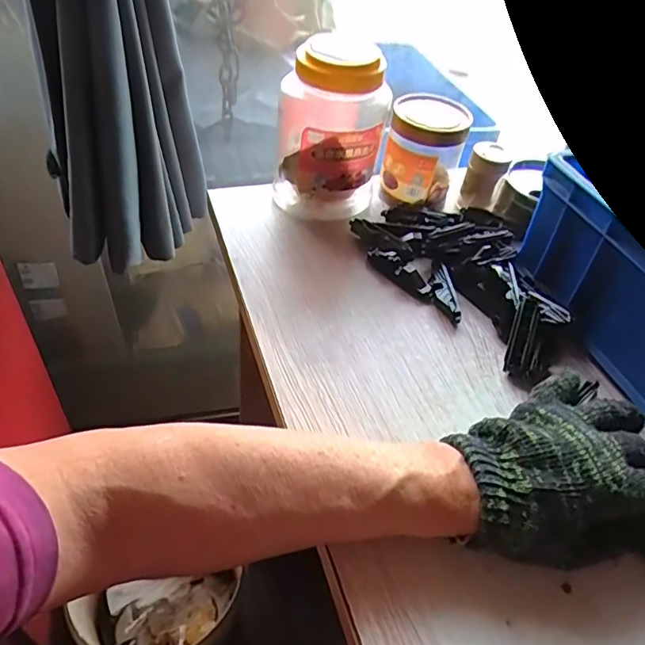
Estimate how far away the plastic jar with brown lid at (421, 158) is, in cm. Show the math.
Edge pixels: (436, 95), (415, 204)
Actual size ≈ 12.6 cm
Size in pixels = √((436 - 415)² + (204 - 95)²) = 111 px
Focal length ≈ 530 px
Depth = focal length × actual size / size in pixels = 530 × 12.6 / 111 = 60.2 cm
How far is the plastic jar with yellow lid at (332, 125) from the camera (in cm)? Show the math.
Edge pixels: (338, 31), (324, 221)
Actual size ≈ 20.9 cm
Size in pixels = √((338 - 324)² + (221 - 31)²) = 191 px
Depth = focal length × actual size / size in pixels = 530 × 20.9 / 191 = 58.0 cm
